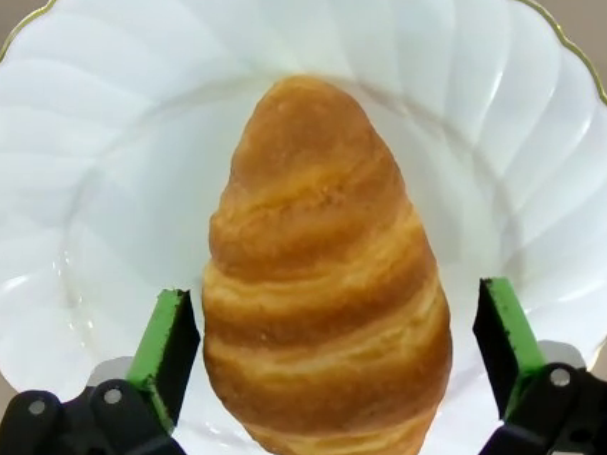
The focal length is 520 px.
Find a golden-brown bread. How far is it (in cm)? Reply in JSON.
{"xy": [328, 338], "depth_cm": 11.3}
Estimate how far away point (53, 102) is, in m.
0.13
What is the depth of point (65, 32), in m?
0.12
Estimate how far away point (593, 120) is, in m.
0.13
